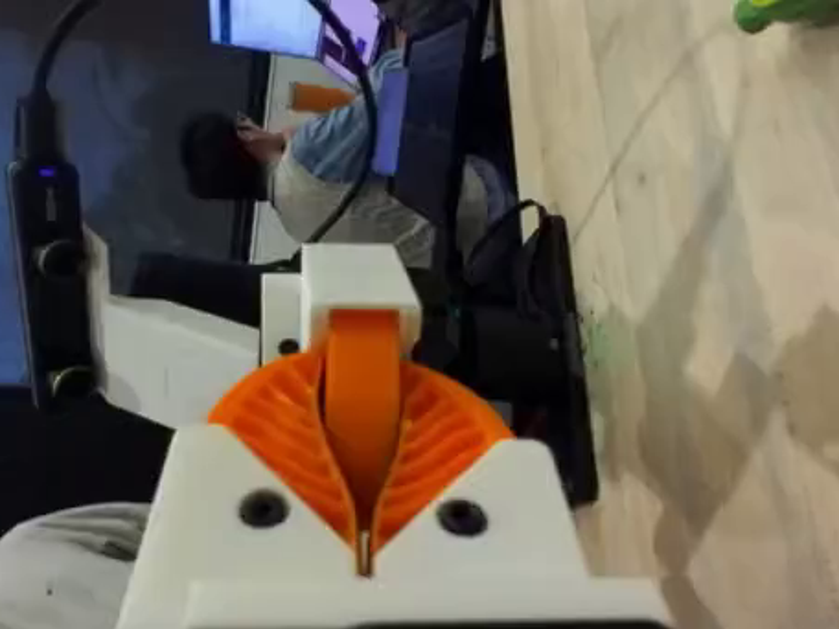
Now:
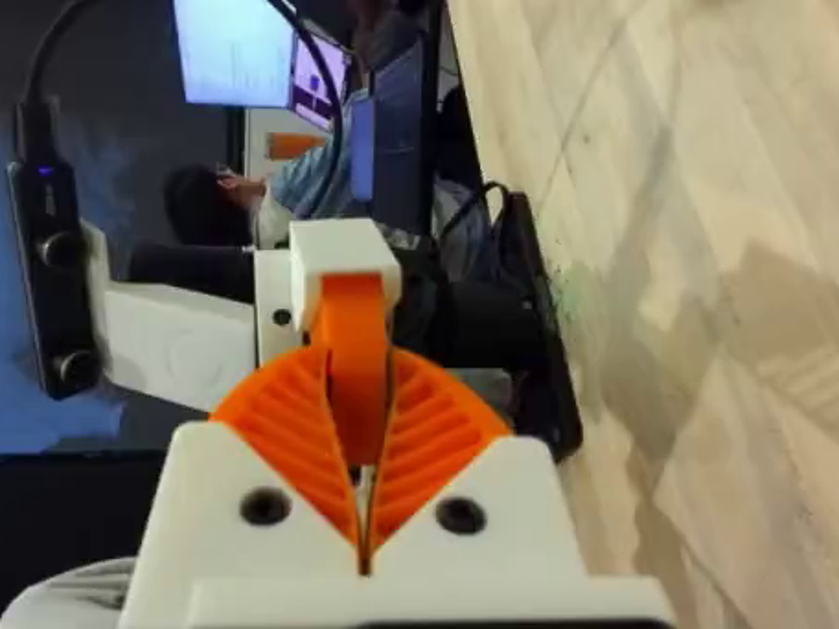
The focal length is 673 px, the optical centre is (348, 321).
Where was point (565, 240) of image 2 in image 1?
[603, 280]
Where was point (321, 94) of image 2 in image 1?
[350, 48]
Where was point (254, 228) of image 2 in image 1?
[270, 184]
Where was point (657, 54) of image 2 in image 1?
[737, 103]
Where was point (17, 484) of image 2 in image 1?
[12, 418]
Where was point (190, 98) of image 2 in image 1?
[215, 38]
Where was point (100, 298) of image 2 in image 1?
[98, 312]
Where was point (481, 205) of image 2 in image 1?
[514, 221]
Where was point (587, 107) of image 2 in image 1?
[646, 141]
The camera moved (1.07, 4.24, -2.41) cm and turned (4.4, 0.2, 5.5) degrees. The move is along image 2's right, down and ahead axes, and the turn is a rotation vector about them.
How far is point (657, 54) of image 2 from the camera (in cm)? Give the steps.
Same point in image 1: (737, 103)
Lens distortion: small
Without the rotation = (737, 103) rotated by (-4.4, -0.2, -5.5) degrees = (705, 124)
Disparity in y = 124 - 54 = 70 px
Pixels from centre = 124 - 321 = -197 px
Depth = (focal length × move down - pixels from centre × move ahead) / disparity = (673 × 4.24 - (-197) × (-2.41)) / 70 = (2853.52 - 474.77) / 70 = 2378.75 / 70 = 34.0 cm
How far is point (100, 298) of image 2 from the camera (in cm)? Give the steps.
Same point in image 1: (98, 312)
Lens distortion: small
Without the rotation = (98, 312) rotated by (-4.4, -0.2, -5.5) degrees = (97, 388)
Disparity in y = 388 - 298 = 90 px
Pixels from centre = 388 - 321 = 67 px
Depth = (focal length × move down - pixels from centre × move ahead) / disparity = (673 × 4.24 - 67 × (-2.41)) / 90 = (2853.52 - (-161.47)) / 90 = 3014.99 / 90 = 33.5 cm
